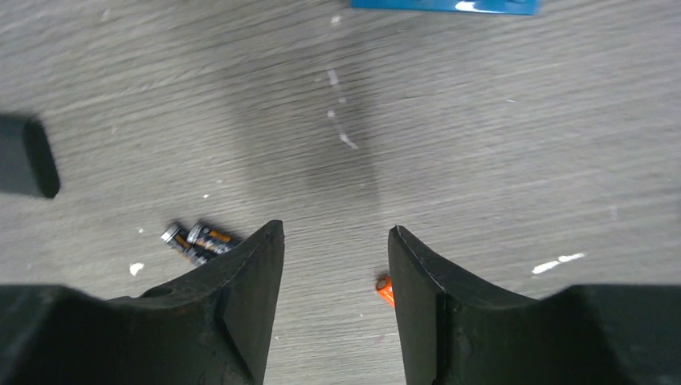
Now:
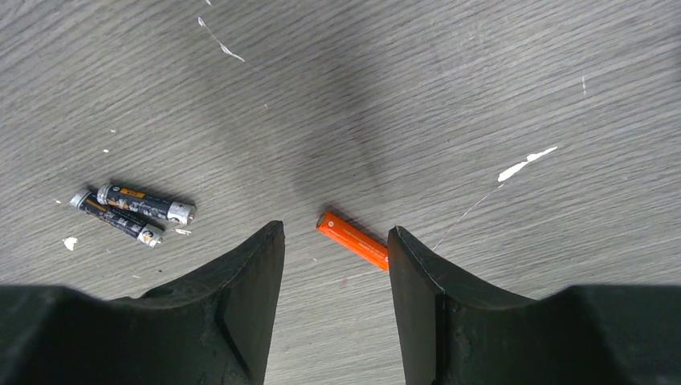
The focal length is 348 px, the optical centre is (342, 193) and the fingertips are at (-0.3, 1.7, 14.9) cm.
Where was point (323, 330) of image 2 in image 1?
[346, 379]
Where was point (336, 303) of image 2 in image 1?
[367, 355]
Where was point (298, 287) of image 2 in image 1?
[337, 337]
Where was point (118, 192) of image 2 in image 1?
[208, 233]
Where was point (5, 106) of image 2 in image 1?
[129, 145]
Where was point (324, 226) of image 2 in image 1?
[383, 290]
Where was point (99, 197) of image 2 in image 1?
[189, 236]
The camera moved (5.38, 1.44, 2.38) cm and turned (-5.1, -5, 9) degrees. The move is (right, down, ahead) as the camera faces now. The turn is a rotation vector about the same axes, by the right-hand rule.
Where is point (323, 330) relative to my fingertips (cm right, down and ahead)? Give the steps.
Same point in image 1: (346, 379)
Lens distortion: small
Without the rotation = (346, 379) rotated by (5.1, 5, -9) degrees = (401, 337)
Shift in x = 401 - 323 = 78 px
Pixels from centre = 401 - 342 = 59 px
Depth = (focal length · move right - pixels from centre · move ahead) / shift = (348 · 5.38 - 59 · 2.38) / 78 = (1872.24 - 140.42) / 78 = 1731.82 / 78 = 22.2 cm
Right of the camera = (x - centre x) · depth / focal length = (323 - 342) · 22.2 / 348 = -1.2 cm
Down from the camera = (y - centre y) · depth / focal length = (330 - 193) · 22.2 / 348 = 8.7 cm
Offset = (right, down, depth) - fingertips = (-1.2, 8.7, 22.2) - (-0.3, 1.7, 14.9) = (-0.9, 7.0, 7.3) cm
Between the fingers? no
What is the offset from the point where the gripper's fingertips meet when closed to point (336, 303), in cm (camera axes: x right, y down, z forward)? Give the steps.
Same point in image 1: (367, 355)
Lens distortion: small
Without the rotation = (367, 355) rotated by (5.1, 5, -9) degrees = (418, 313)
Shift in x = 418 - 336 = 82 px
Pixels from centre = 418 - 342 = 76 px
Depth = (focal length · move right - pixels from centre · move ahead) / shift = (348 · 5.38 - 76 · 2.38) / 82 = (1872.24 - 180.88) / 82 = 1691.36 / 82 = 20.6 cm
Right of the camera = (x - centre x) · depth / focal length = (336 - 342) · 20.6 / 348 = -0.4 cm
Down from the camera = (y - centre y) · depth / focal length = (303 - 193) · 20.6 / 348 = 6.5 cm
Offset = (right, down, depth) - fingertips = (-0.4, 6.5, 20.6) - (-0.3, 1.7, 14.9) = (-0.1, 4.8, 5.7) cm
Between the fingers? no
